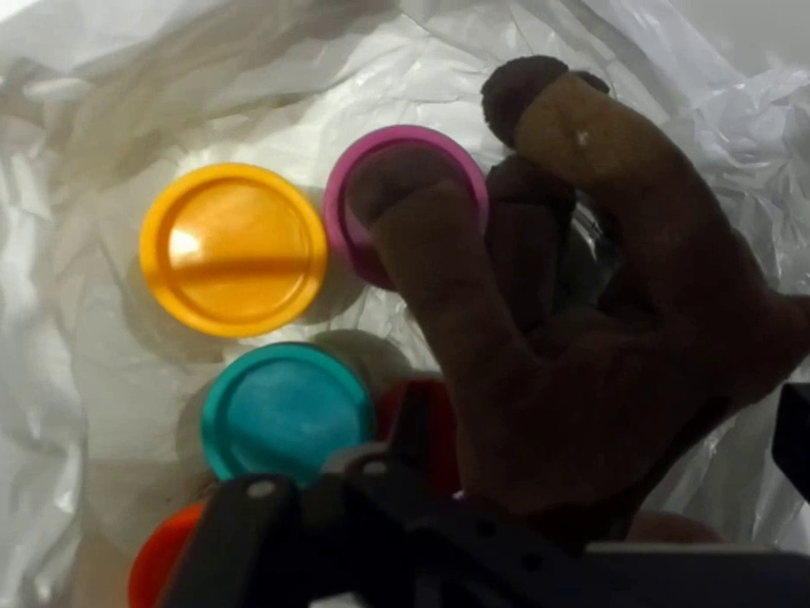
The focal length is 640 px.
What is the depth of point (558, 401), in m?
0.160
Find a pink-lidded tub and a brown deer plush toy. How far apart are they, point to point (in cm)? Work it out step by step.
Pink-lidded tub: at (348, 236), depth: about 19.0 cm
Brown deer plush toy: at (594, 388), depth: about 16.1 cm
Difference in the image plane: about 8.1 cm
Depth difference = 19.0 - 16.1 = 2.9 cm
Straight-line distance = sqrt(difference in the image plane^2 + depth difference^2) = sqrt(8.1^2 + 2.9^2) = 8.6 cm
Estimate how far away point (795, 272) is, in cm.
23.7
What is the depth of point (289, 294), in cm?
18.8
